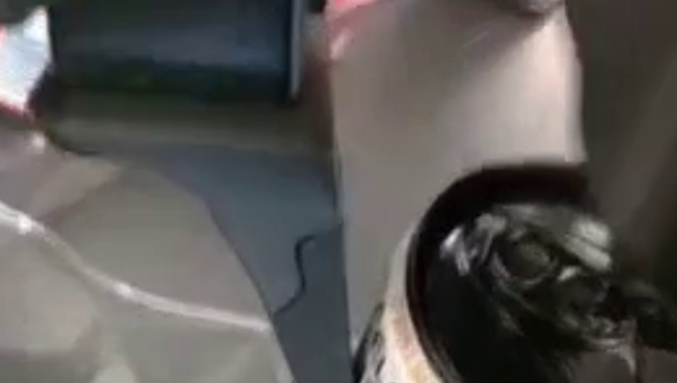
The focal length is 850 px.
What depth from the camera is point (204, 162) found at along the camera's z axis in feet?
0.316

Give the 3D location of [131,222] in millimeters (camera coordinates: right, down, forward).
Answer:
(-59, 10, 270)

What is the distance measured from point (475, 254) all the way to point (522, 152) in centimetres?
24.7

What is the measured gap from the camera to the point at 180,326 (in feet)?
0.860

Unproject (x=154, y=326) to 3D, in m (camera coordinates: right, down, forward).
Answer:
(-0.051, 0.039, 0.259)

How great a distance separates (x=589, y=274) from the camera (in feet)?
0.423

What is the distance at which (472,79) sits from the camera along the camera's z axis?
1.232ft

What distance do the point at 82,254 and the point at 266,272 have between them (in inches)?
6.09

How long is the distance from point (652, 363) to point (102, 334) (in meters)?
0.189

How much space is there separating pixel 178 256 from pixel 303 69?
18.6cm

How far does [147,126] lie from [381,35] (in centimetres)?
27.8

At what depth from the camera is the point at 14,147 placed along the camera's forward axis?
0.263 meters

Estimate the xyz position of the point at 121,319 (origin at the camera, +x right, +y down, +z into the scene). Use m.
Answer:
(-0.059, 0.036, 0.256)

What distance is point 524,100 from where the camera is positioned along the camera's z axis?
386 mm

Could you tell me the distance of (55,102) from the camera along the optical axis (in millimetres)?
89

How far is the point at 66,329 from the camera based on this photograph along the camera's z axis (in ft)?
0.813

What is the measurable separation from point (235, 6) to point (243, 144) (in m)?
0.014

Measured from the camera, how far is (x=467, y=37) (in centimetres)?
38.5
